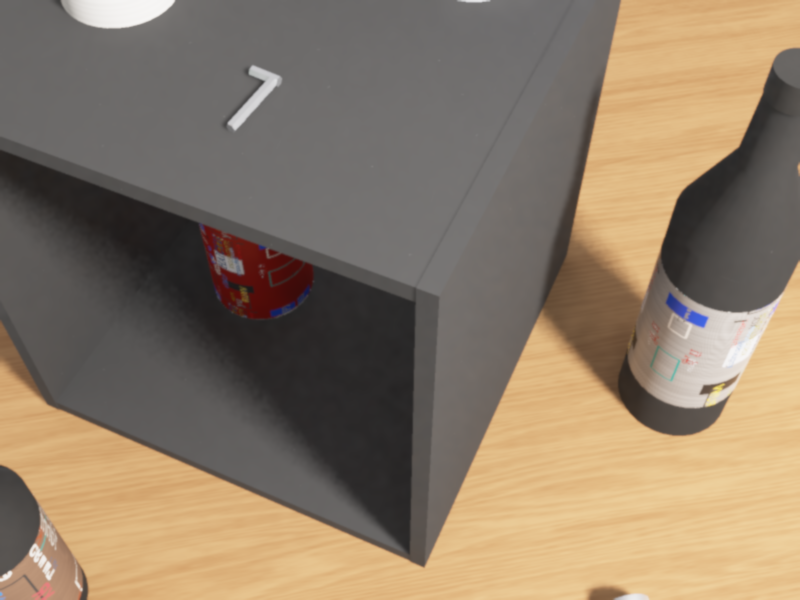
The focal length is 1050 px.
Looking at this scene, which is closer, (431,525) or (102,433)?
(431,525)

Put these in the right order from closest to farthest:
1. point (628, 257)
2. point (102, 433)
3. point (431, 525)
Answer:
point (431, 525) → point (102, 433) → point (628, 257)

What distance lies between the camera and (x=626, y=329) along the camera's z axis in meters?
0.78

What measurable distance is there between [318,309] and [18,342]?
212mm

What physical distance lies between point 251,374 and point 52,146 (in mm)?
298

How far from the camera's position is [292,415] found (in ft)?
2.37

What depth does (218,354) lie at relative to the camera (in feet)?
2.46

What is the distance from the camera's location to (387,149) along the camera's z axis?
47.4 cm

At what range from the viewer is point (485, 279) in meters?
0.51

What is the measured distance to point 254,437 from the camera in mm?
712

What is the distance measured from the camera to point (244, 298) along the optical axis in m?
0.74

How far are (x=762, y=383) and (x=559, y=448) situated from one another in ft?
0.52

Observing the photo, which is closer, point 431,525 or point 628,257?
point 431,525

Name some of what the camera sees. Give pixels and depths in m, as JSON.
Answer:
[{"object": "hex key", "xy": [256, 98], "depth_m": 0.486}]

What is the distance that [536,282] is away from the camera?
701 mm

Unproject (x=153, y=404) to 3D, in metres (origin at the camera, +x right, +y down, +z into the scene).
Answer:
(-0.171, 0.073, 0.727)

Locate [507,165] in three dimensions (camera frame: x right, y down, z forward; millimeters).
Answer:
(48, -60, 468)

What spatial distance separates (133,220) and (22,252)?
0.394ft
